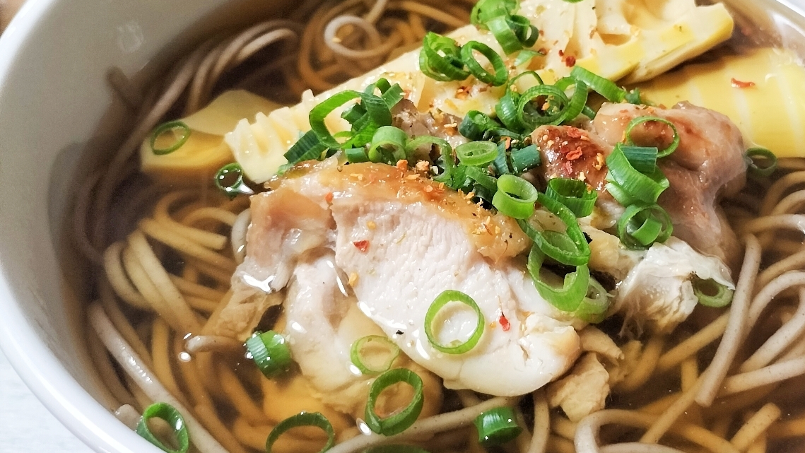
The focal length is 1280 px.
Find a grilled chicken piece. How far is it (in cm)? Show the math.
Position in the image: (408, 271)
Edges: (250, 203), (578, 344)
Apparent size = √((578 - 250)² + (344 - 203)²) = 357 px
Real size ≈ 6.1 cm
Depth = focal length × real size / apparent size = 1280 × 6.1 / 357 = 21.9 cm
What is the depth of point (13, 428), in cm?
23.2
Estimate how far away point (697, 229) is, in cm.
23.1
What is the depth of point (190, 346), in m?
0.23
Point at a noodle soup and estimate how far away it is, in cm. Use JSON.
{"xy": [510, 241], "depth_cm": 21.7}
